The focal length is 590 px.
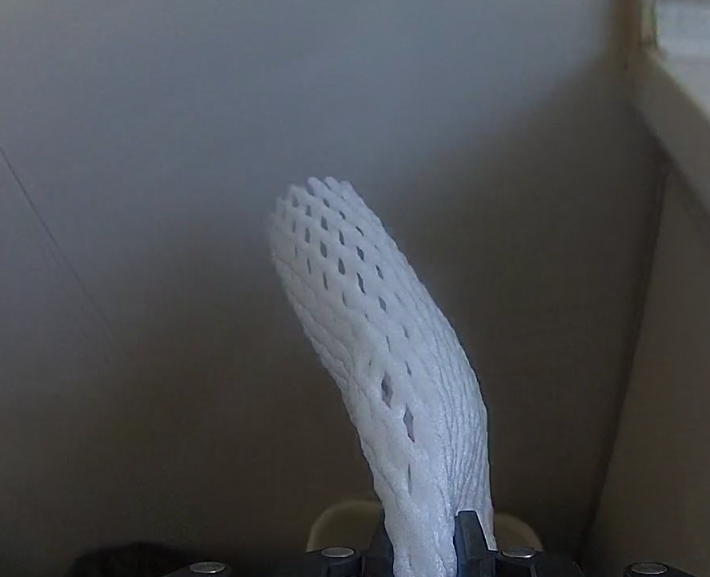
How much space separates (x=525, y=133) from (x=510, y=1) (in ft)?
0.240

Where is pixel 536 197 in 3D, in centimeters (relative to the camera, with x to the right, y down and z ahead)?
(9.9, -5.2, 32.1)

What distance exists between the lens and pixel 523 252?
349 millimetres

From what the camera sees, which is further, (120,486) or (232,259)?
(120,486)

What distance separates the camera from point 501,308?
0.378 metres

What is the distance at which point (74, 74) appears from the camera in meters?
0.268

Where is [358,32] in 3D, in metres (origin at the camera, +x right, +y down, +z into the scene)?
(-0.001, -0.119, 0.262)

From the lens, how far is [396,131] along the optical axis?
298 mm

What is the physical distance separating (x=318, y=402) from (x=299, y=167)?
19.6 cm

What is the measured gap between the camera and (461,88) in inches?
11.05

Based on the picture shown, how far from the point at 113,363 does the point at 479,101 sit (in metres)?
0.300

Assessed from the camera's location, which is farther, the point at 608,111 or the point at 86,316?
the point at 86,316

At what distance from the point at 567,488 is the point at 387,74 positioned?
43.2 centimetres

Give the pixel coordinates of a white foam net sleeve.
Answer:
[384,359]

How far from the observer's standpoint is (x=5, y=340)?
15.28 inches

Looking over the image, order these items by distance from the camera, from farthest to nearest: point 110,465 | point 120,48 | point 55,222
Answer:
point 110,465
point 55,222
point 120,48

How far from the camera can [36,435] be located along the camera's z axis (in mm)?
464

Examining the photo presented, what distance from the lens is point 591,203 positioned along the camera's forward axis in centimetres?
32.2
